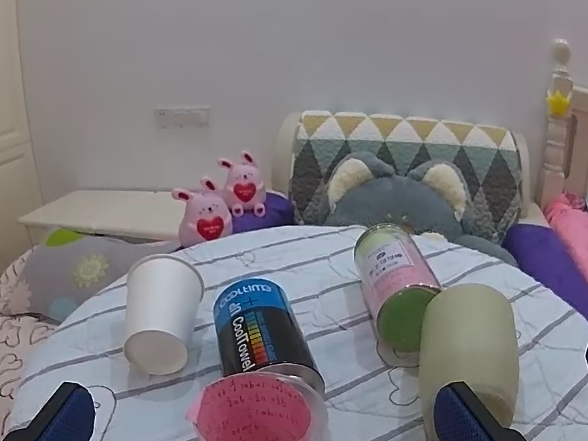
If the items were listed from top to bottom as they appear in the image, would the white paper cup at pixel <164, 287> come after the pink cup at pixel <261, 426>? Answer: no
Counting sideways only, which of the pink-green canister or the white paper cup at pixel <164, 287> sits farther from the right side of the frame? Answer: the white paper cup
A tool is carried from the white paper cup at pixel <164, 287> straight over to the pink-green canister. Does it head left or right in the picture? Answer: right
